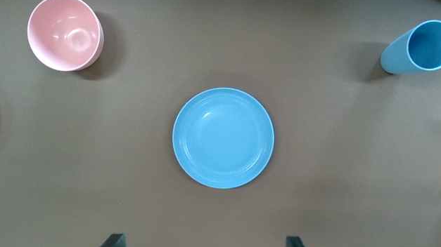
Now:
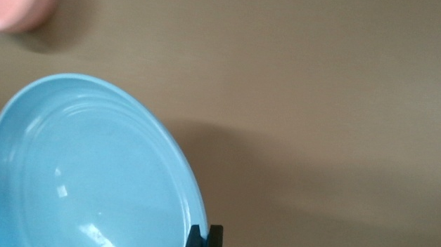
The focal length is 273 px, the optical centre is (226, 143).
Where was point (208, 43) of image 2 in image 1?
[193, 67]
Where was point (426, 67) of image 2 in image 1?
[309, 70]
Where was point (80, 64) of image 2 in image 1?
[117, 85]
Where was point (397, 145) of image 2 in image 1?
[301, 112]
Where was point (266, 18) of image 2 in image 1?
[224, 51]
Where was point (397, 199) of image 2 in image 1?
[306, 141]
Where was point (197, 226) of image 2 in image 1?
on the gripper
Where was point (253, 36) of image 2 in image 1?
[218, 61]
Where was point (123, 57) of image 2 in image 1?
[143, 78]
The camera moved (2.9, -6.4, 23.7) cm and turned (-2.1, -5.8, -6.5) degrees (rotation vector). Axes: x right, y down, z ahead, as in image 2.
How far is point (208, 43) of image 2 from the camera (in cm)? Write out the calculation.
Match in image 1: (193, 67)
Lens distortion: small
Without the rotation = (193, 67) rotated by (2.1, 5.8, 6.5) degrees = (230, 55)
Shift in x = 230 - 208 = 22 px
Pixels from centre = 230 - 226 = 4 px
Depth = (focal length * move right - pixels from centre * move ahead) / shift = (273 * 2.9 - 4 * 23.7) / 22 = (791.7 - 94.8) / 22 = 696.9 / 22 = 31.7 cm
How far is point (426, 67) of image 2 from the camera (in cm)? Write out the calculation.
Match in image 1: (309, 70)
Lens distortion: small
Without the rotation = (309, 70) rotated by (2.1, 5.8, 6.5) degrees = (350, 68)
Shift in x = 350 - 426 = -76 px
Pixels from centre = 350 - 226 = 124 px
Depth = (focal length * move right - pixels from centre * move ahead) / shift = (273 * 2.9 - 124 * 23.7) / (-76) = (791.7 - 2938.8) / (-76) = -2147.1 / (-76) = 28.3 cm
